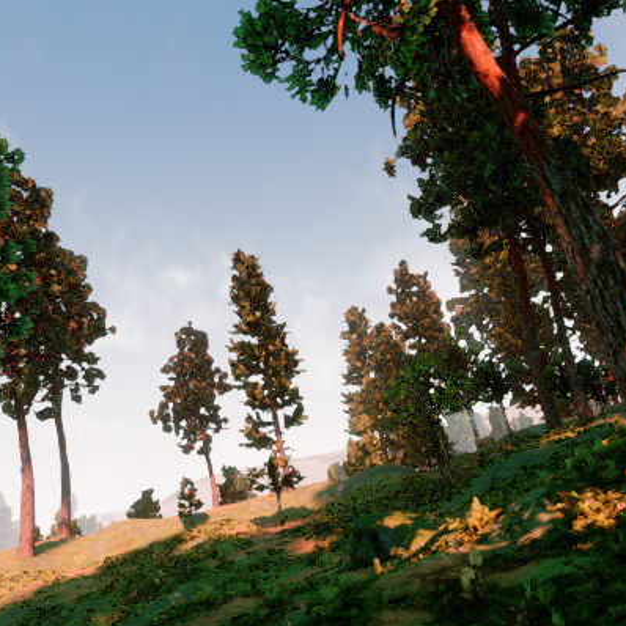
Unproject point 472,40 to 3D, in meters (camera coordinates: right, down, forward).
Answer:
(3.13, -5.18, 9.81)

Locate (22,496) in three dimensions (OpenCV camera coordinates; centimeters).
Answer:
(-1974, 1284, 3612)

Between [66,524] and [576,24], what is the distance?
53.0 m

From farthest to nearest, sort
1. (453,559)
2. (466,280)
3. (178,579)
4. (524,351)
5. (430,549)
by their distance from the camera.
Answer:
(466,280) > (524,351) > (178,579) > (430,549) > (453,559)

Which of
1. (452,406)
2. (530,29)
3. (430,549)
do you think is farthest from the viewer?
(452,406)

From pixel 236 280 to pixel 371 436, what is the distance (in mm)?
23530

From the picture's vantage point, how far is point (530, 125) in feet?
29.1

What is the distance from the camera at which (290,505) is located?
4104 centimetres

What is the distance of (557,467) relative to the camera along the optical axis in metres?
15.0

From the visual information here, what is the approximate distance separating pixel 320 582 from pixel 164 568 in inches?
629

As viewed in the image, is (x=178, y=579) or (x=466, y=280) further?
(x=466, y=280)

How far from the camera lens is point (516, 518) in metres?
9.11

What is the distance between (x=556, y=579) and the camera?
6.15 metres

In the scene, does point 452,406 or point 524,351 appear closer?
point 452,406

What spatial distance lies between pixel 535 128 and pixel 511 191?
1941 cm

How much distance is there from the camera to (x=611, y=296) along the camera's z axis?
7.60 m

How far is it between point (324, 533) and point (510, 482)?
11.9m

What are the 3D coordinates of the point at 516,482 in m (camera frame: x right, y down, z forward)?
(7.17, 5.93, 16.50)

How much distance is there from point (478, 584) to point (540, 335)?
62288 millimetres

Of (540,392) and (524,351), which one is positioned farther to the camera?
(524,351)

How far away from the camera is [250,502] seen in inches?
1691

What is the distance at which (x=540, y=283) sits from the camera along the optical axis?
67.8 m

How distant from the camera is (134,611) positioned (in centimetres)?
2060
